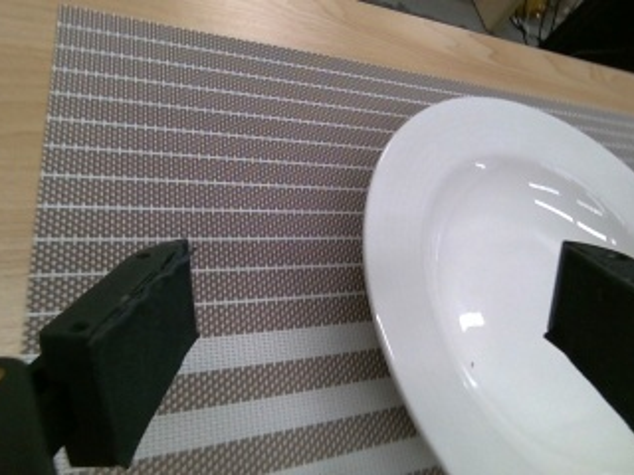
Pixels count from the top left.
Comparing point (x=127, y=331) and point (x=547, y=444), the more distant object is point (x=547, y=444).
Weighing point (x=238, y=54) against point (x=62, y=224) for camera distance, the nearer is point (x=62, y=224).
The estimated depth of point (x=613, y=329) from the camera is 7.3 centimetres.
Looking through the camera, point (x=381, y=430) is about 15.5 centimetres away.
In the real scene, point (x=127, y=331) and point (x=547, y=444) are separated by 18.0 centimetres, point to point.
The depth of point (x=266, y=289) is 16.4 centimetres.
